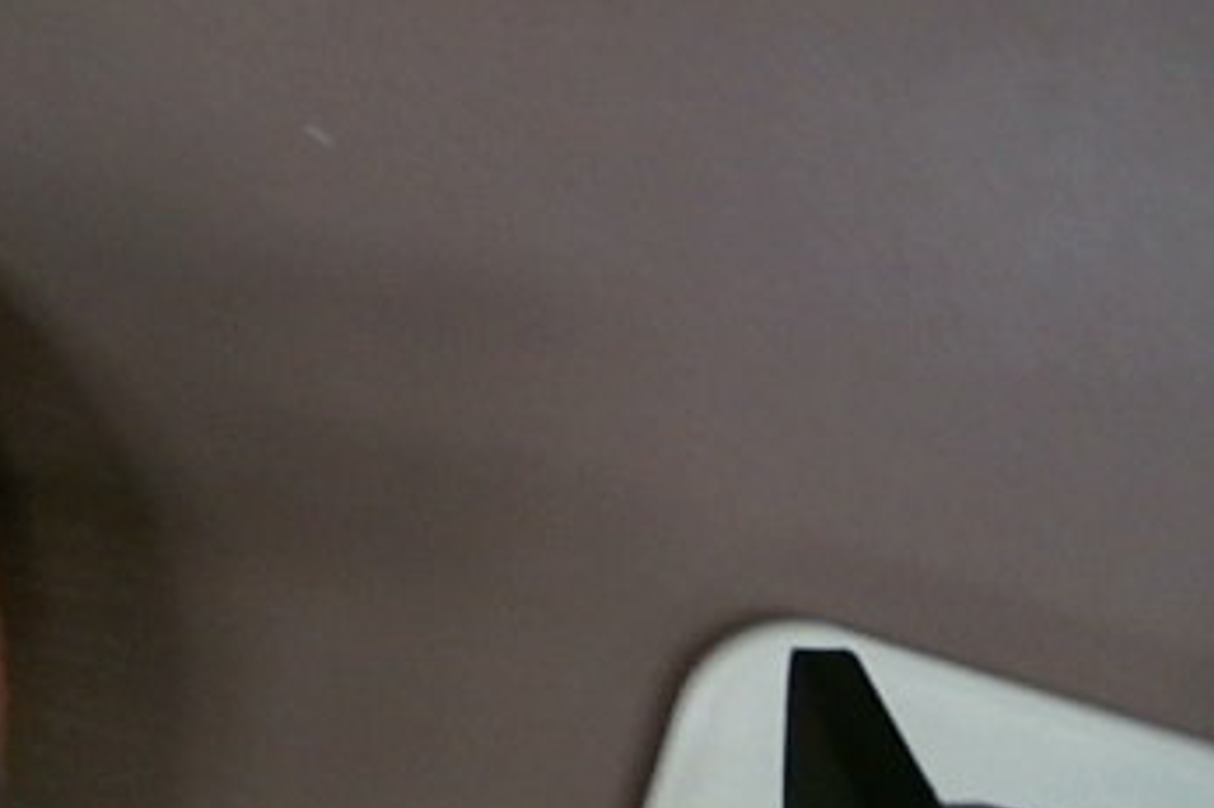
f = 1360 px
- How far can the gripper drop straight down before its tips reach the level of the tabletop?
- about 8.2 inches
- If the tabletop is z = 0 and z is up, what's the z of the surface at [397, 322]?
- about 0.0 inches
